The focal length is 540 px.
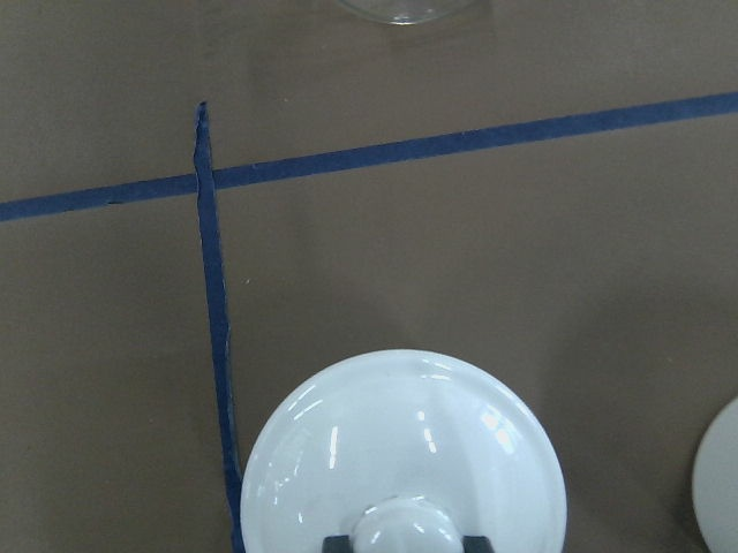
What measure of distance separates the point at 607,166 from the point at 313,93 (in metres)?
0.14

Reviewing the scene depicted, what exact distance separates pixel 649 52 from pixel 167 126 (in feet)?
0.77

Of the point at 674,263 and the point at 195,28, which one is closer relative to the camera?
the point at 674,263

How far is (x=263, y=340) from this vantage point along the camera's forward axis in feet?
0.83

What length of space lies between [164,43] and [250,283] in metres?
0.13

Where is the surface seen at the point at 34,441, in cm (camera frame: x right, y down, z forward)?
(-16.2, 7.8, 25.8)

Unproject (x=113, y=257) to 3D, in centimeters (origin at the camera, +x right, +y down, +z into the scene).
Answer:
(-12.6, -1.1, 26.3)

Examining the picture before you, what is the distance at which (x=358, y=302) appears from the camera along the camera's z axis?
0.25 meters

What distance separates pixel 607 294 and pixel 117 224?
236mm

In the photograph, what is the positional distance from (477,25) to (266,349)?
187mm

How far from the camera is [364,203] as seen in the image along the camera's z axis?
0.26m

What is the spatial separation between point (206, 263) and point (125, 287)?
42 mm

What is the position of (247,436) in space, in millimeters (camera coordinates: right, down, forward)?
(-57, 73, 250)

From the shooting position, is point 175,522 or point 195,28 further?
point 195,28

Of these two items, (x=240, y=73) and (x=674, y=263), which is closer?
(x=674, y=263)

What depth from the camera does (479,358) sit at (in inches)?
9.69

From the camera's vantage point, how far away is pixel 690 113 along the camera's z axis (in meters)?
0.25

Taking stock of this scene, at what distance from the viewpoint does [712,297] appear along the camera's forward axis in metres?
0.24

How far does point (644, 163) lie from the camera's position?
0.25 meters

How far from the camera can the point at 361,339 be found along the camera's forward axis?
0.25 metres

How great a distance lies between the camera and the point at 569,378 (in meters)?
0.24
